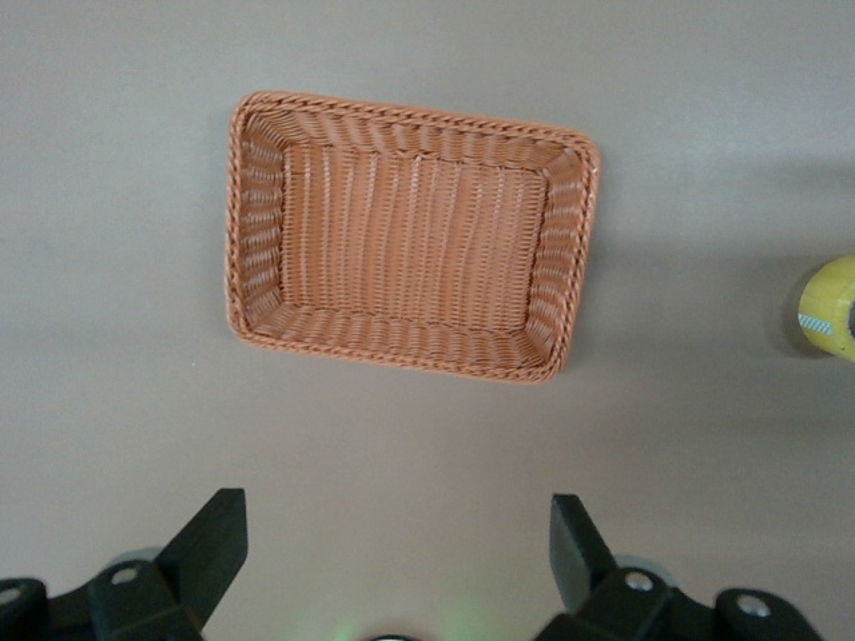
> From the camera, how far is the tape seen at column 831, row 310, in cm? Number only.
51.2
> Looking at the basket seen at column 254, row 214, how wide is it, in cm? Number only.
24.1
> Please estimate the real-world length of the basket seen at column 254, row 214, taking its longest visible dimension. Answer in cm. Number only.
34.3
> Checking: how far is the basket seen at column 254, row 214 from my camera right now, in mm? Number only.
516
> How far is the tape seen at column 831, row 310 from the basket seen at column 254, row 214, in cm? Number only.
58.4
